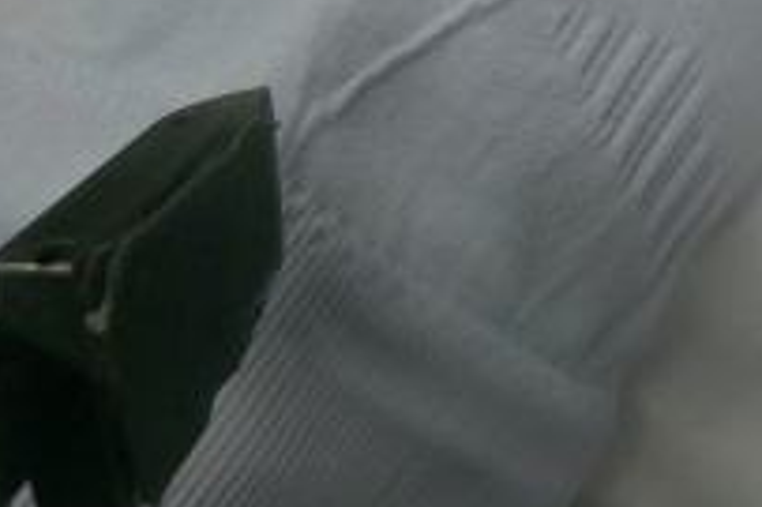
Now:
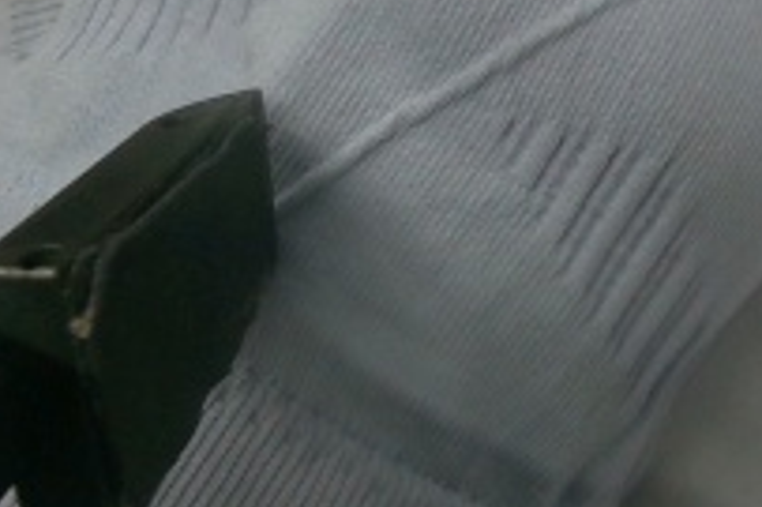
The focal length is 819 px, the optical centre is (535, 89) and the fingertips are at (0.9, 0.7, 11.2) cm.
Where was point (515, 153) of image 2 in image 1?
[570, 40]
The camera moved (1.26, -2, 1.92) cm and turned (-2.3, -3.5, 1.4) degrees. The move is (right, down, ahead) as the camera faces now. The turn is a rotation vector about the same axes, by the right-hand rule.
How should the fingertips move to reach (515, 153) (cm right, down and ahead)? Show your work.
Match in image 1: (570, 40)
Lens distortion: small
Corrected for the turn = (570, 40) rotated by (2.3, 3.5, -1.4) degrees = (619, 5)
Parallax in y = 5 − 153 = -148 px
Pixels from centre = 5 − 89 = -84 px
Depth = (focal length × move down − pixels from centre × move ahead) / parallax = (819 × (-2) − (-84) × 1.92) / (-148) = (-1638 − (-161.28)) / (-148) = -1476.72 / (-148) = 10.0 cm
Right of the camera = (x − centre x) × depth / focal length = (515 − 535) × 10.0 / 819 = -0.2 cm
Down from the camera = (y − centre y) × depth / focal length = (153 − 89) × 10.0 / 819 = 0.8 cm
Offset = (right, down, depth) − fingertips = (-0.2, 0.8, 10.0) − (0.9, 0.7, 11.2) = (-1.1, 0.1, -1.2) cm
Would closing now pinch that exact spot? yes
